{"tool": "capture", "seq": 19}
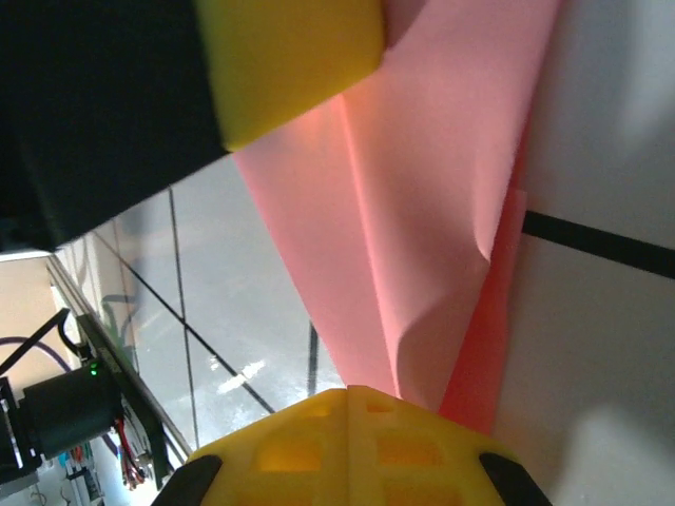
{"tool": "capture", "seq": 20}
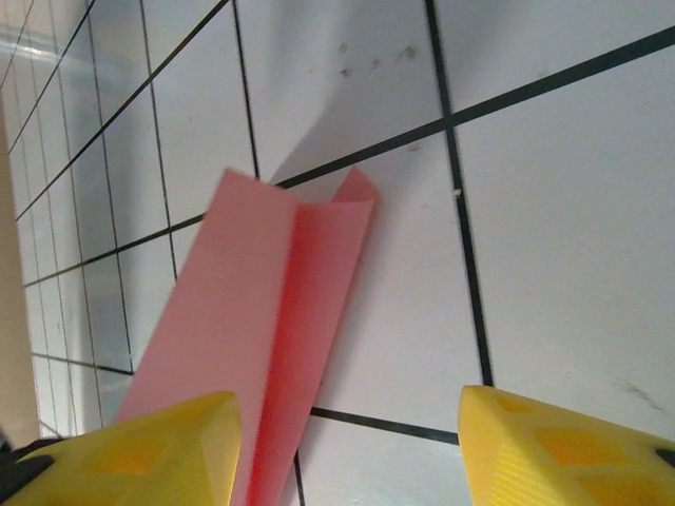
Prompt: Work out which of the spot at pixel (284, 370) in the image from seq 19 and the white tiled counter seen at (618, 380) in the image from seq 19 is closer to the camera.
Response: The white tiled counter seen at (618, 380) in the image from seq 19.

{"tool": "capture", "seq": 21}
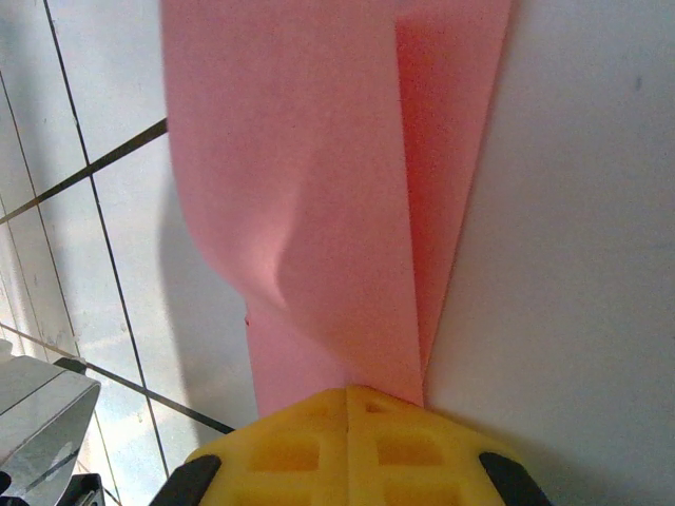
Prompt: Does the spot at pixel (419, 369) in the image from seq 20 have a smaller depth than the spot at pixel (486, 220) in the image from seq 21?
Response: No.

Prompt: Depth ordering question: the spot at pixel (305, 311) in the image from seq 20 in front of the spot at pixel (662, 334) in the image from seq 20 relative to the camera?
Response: No.

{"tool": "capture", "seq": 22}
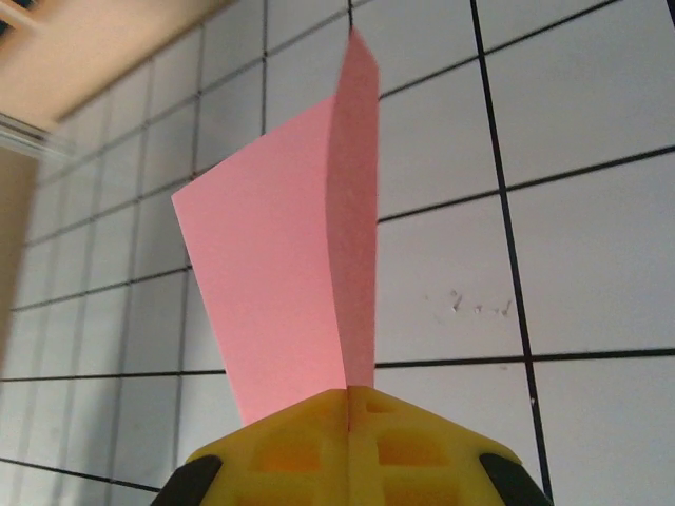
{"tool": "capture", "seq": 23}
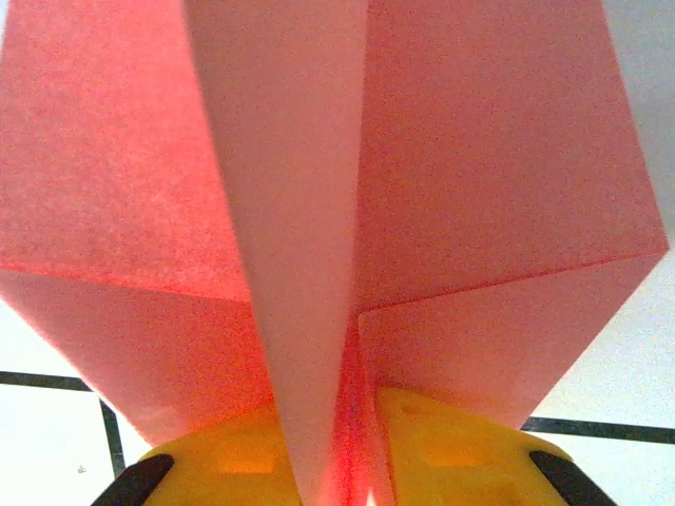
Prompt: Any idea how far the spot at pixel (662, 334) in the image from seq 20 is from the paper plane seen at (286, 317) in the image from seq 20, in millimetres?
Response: 132 millimeters.

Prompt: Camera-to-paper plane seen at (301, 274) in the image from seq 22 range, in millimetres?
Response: 121 millimeters.

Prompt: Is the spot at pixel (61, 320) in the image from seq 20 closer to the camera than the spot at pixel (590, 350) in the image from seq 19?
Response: No.

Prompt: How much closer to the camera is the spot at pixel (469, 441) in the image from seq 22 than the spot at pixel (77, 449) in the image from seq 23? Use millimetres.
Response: 49 millimeters.

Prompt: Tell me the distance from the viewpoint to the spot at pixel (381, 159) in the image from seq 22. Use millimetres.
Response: 309 millimeters.

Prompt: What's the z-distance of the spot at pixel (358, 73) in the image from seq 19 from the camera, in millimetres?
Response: 78 millimeters.

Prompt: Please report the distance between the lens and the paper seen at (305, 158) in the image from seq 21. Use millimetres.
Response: 81 millimeters.

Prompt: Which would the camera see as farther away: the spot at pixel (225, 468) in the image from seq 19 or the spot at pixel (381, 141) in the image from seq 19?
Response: The spot at pixel (381, 141) in the image from seq 19.

